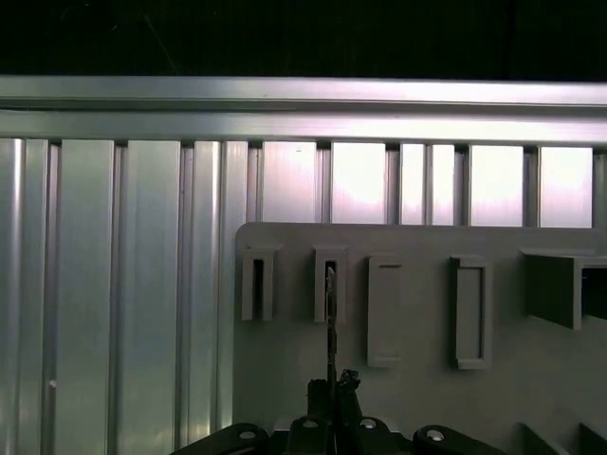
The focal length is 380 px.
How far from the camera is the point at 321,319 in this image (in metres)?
0.200

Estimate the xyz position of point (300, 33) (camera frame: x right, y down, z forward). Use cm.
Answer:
(-1.0, -53.7, 101.2)

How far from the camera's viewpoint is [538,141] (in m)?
0.213

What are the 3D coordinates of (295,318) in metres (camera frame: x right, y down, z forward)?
(-0.005, 0.048, 0.207)

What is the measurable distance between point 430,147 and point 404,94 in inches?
1.33

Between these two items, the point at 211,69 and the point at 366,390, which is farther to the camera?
the point at 211,69

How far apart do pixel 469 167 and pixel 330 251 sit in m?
0.096

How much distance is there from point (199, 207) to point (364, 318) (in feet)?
0.368

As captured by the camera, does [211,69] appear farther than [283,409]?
Yes

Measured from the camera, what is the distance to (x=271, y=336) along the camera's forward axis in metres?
0.208

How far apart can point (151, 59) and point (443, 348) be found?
3.594 ft

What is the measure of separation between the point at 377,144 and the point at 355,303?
3.58 inches

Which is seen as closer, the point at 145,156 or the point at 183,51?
the point at 145,156

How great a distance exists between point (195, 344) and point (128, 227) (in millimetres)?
78

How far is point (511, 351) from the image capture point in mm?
206

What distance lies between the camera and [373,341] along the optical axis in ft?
0.643

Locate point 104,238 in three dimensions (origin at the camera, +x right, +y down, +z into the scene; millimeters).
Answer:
(-115, 4, 216)

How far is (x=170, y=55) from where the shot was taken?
1020mm

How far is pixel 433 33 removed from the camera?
1006 mm

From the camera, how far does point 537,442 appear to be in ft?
0.635

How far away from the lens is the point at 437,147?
0.705ft
